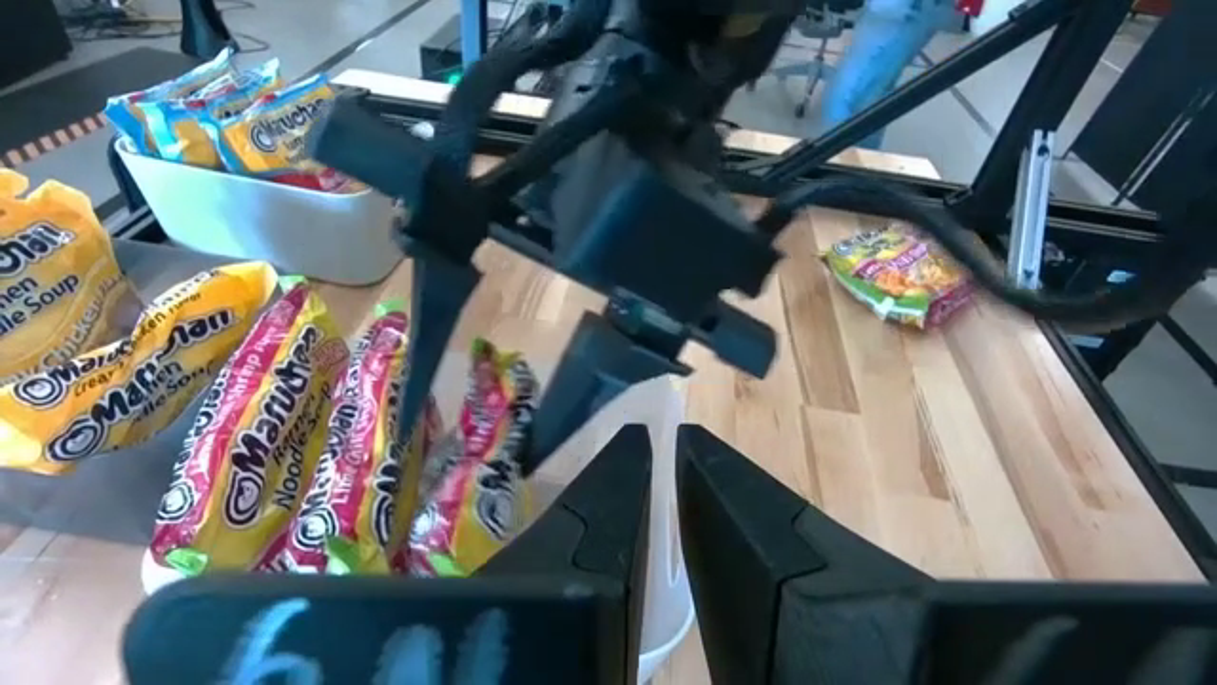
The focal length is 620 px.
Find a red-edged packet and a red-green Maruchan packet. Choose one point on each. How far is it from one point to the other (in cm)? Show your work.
Red-edged packet: pixel (345, 526), depth ≈ 19.7 cm
Red-green Maruchan packet: pixel (470, 514), depth ≈ 20.6 cm
Gap in the image plane ≈ 3.8 cm
Depth gap = 20.6 - 19.7 = 0.9 cm
Straight-line distance = √(gap in the image plane² + depth gap²) = √(3.8² + 0.9²) = 3.9 cm
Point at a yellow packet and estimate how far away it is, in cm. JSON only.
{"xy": [69, 303], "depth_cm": 31.7}
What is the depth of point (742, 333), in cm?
23.5
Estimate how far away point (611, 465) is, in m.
0.09
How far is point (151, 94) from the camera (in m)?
0.41
